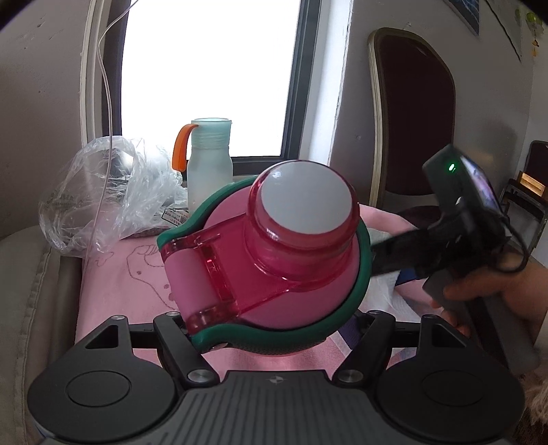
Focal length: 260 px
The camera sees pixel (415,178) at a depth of 57 cm.
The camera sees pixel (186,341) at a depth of 8 cm.
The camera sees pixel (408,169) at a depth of 54 cm.
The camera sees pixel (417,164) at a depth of 55 cm.
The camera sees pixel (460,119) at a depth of 63 cm.
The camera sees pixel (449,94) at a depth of 52 cm.
